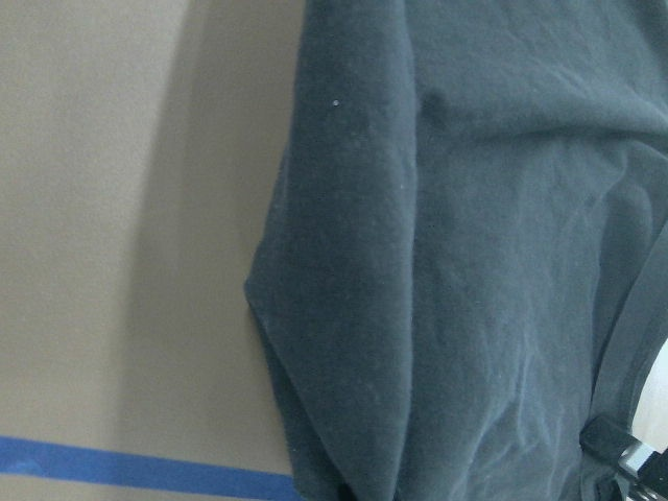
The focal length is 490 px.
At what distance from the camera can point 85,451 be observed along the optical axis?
0.141 meters

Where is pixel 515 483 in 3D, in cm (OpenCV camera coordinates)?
(9.7, 12.4, 26.0)

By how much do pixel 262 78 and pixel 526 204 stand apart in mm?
147

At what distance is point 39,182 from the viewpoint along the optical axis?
0.129 m

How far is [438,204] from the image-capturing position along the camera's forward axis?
0.210 meters

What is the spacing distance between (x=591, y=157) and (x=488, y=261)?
99mm

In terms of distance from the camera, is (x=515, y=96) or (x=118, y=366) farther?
(x=515, y=96)

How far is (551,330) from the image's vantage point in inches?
10.59

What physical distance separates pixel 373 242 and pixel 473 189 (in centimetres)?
8.6

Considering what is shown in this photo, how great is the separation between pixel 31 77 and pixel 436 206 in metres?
0.150

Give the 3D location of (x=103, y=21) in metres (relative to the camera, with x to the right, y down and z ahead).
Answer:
(-0.064, -0.065, 0.135)

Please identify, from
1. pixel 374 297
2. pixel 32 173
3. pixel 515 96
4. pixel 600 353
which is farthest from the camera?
pixel 600 353

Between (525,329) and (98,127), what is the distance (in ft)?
0.694

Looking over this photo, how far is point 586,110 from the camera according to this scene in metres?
0.246

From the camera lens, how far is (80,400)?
13.9cm

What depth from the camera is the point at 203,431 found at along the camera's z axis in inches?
6.29

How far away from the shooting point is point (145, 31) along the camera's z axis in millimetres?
141

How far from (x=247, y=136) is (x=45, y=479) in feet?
0.388

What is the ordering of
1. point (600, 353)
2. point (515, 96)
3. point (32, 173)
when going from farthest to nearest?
point (600, 353) → point (515, 96) → point (32, 173)

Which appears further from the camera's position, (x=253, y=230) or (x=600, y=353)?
(x=600, y=353)

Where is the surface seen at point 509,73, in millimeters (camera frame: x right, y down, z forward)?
(79, -81, 218)

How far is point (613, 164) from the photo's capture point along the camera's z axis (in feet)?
0.911
